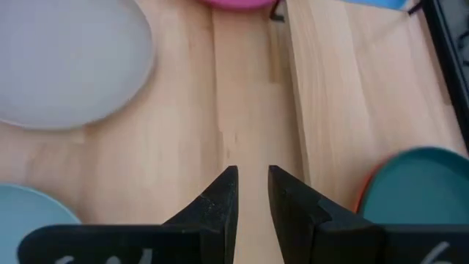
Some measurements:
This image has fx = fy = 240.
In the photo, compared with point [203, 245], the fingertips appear higher.
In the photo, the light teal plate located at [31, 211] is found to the left of the gripper.
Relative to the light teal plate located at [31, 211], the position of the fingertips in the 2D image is higher.
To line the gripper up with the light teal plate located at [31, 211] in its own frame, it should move 0.190 meters to the left and 0.083 meters down.
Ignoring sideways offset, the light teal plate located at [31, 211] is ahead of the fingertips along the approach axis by 0.077 meters.
